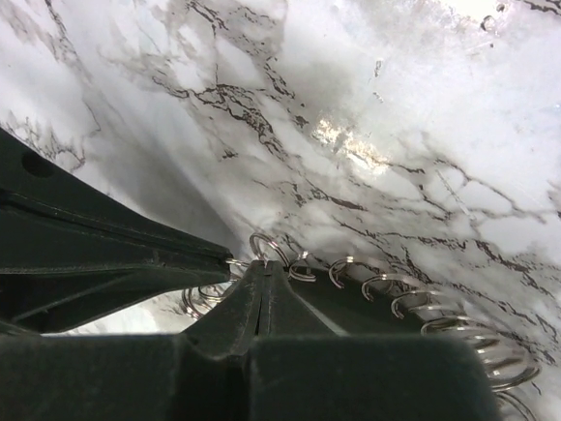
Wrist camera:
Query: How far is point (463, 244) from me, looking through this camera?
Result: Its depth is about 0.12 metres.
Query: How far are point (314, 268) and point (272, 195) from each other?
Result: Roughly 0.03 metres.
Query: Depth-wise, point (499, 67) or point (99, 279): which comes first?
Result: Point (499, 67) is closer.
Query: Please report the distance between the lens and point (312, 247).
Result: 0.15 metres or so.
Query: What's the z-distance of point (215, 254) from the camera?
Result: The camera is 0.16 metres from point (215, 254).
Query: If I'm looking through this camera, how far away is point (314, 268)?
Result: Point (314, 268) sits about 0.15 metres away.
